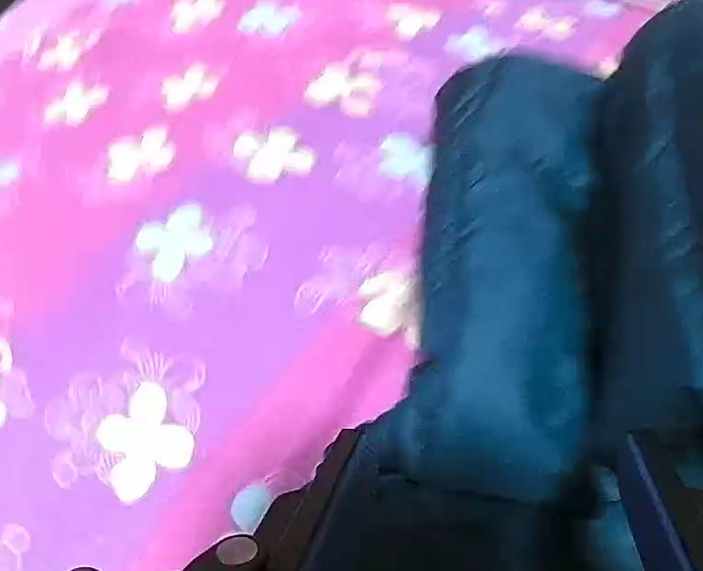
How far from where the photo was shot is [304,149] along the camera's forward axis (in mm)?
278

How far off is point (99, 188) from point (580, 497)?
24.9 centimetres

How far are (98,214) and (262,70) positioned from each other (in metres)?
0.14

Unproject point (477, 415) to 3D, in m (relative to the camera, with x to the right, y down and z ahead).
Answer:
(0.034, 0.036, 0.148)

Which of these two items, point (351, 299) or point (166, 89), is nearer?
point (351, 299)

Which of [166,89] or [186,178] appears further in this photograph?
[166,89]

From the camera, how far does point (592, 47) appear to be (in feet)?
1.24

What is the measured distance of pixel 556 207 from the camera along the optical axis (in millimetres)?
197

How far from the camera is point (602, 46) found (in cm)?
38.0

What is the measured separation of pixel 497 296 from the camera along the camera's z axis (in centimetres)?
17.2

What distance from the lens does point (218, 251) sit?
0.24 m

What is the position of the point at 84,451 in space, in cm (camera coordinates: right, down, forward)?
(-9.8, 5.6, 17.8)

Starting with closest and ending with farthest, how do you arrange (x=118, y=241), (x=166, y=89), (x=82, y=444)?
(x=82, y=444), (x=118, y=241), (x=166, y=89)

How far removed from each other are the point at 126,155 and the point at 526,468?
244 millimetres

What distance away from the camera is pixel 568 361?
0.526ft

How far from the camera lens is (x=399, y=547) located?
0.448 ft

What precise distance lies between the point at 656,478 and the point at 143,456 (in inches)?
6.22

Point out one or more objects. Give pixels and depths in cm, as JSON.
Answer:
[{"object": "pink flowered bedspread", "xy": [70, 250], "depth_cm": 23.5}]
